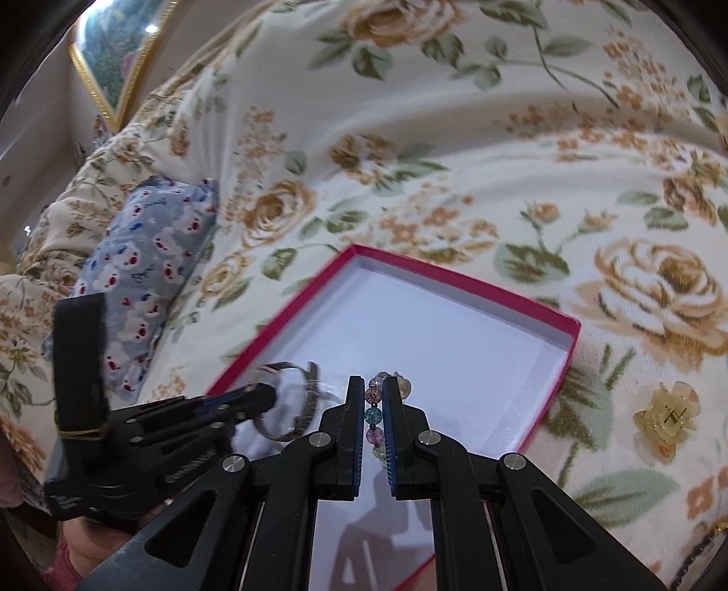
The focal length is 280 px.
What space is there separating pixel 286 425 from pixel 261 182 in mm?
445

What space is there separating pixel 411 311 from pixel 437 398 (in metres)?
0.076

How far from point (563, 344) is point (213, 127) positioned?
2.241 ft

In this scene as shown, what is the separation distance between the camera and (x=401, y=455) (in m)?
0.073

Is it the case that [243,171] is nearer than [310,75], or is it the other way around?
[310,75]

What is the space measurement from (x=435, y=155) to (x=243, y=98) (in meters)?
0.366

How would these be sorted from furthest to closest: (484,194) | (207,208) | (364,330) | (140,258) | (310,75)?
(207,208) > (140,258) > (310,75) > (484,194) > (364,330)

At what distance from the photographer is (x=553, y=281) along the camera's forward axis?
6.72 inches

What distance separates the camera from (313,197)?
1.367ft

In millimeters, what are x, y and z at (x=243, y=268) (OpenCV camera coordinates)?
(-217, -74, 443)

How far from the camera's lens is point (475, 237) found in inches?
9.25

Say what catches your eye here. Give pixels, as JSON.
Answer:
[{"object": "bead bracelet", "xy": [374, 415]}]

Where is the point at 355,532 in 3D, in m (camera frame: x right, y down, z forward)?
(-0.008, 0.131, 0.128)

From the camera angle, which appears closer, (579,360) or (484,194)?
(579,360)

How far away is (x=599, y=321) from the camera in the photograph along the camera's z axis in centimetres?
13.7

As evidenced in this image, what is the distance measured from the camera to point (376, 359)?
0.203 meters

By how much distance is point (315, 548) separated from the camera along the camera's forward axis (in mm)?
127

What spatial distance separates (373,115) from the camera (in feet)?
1.057
